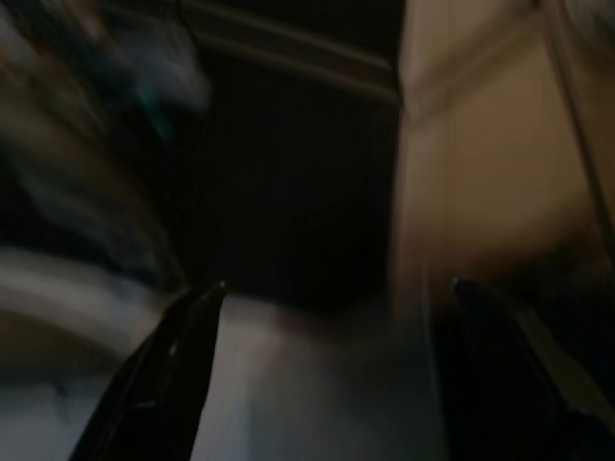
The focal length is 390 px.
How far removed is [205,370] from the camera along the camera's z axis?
0.287 ft

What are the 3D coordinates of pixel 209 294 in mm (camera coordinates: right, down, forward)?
(-27, 19, 106)

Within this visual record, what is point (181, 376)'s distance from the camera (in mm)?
76

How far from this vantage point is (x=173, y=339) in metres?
0.081

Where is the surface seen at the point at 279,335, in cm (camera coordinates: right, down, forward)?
(-6.5, 25.1, 88.2)

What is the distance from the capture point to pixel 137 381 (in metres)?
0.070

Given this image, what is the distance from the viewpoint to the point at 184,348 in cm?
8.1

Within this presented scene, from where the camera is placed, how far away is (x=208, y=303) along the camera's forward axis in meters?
0.101

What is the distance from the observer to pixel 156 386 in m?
0.070

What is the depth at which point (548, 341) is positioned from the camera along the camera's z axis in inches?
3.06

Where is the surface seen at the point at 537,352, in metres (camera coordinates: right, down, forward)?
(0.045, 0.025, 0.075)

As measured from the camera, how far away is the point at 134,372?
72 millimetres
